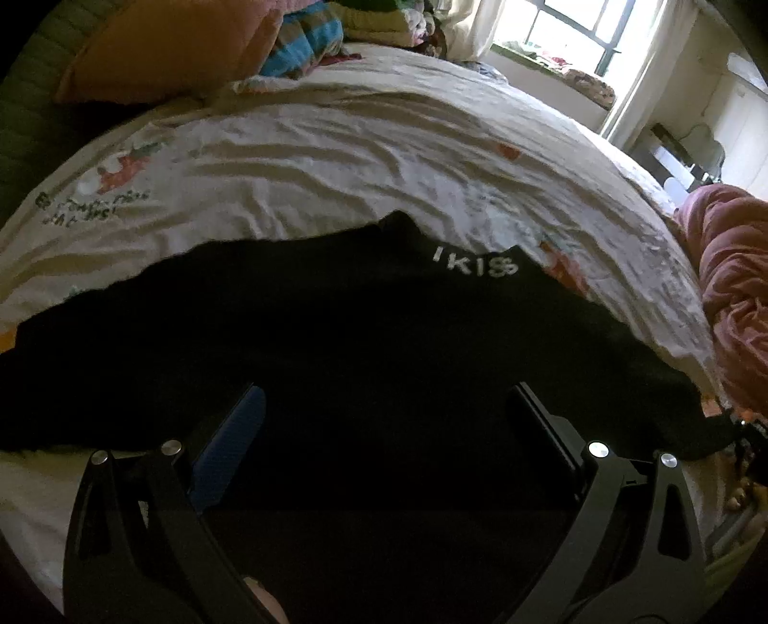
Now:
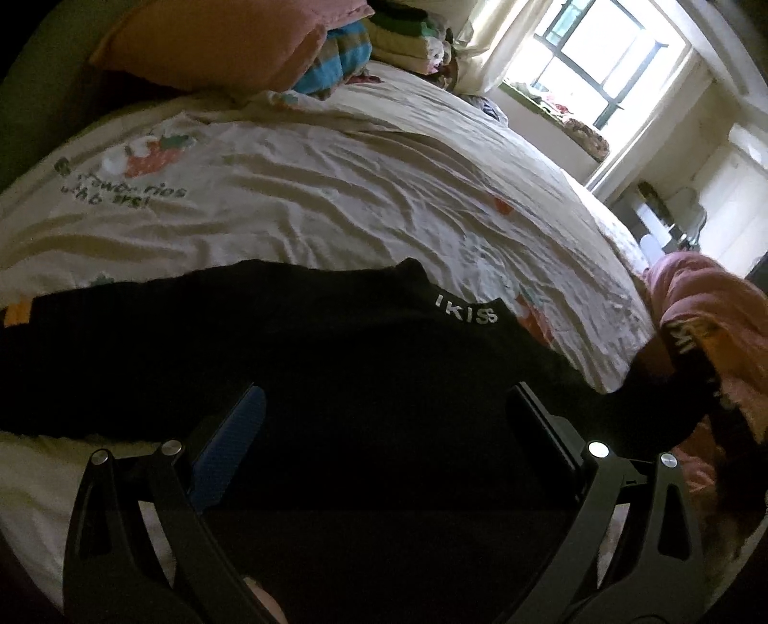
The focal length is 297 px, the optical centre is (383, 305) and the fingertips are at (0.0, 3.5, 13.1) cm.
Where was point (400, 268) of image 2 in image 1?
[384, 223]
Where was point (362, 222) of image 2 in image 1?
[340, 184]
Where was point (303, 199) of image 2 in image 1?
[270, 173]
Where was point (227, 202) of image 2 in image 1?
[189, 192]
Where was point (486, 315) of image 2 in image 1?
[503, 266]
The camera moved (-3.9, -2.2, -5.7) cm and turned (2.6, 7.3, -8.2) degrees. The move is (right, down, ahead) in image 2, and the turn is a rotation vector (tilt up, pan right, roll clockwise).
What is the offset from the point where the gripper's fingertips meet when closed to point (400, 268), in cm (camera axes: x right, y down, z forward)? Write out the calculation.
In image 1: (384, 223)
Lens distortion: small
With the camera's turn undone = (384, 223) rotated by (-2.6, -7.3, 8.2) degrees = (357, 235)
Shift in x = 357 − 400 = -43 px
Pixels from centre = 357 − 383 = -26 px
Depth = (focal length × move right − pixels from centre × move ahead) ÷ shift = (297 × (-3.9) − (-26) × (-5.7)) ÷ (-43) = (-1158.3 − 148.2) ÷ (-43) = -1306.5 ÷ (-43) = 30.4 cm
Right of the camera = (x − centre x) × depth ÷ focal length = (400 − 383) × 30.4 ÷ 297 = 1.7 cm
Down from the camera = (y − centre y) × depth ÷ focal length = (268 − 305) × 30.4 ÷ 297 = -3.8 cm
Offset = (right, down, depth) − fingertips = (1.7, -3.8, 30.4) − (0.0, 3.5, 13.1) = (1.7, -7.3, 17.3) cm
Between the fingers? no
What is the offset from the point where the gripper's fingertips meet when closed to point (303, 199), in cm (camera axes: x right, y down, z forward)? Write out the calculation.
In image 1: (270, 173)
Lens distortion: too large to triangulate
Estimated depth ≈ 32.3 cm
Right of the camera ≈ -9.4 cm
Down from the camera ≈ -12.5 cm
Offset = (right, down, depth) − fingertips = (-9.4, -12.5, 32.3) − (0.0, 3.5, 13.1) = (-9.4, -16.0, 19.2) cm
Between the fingers? no
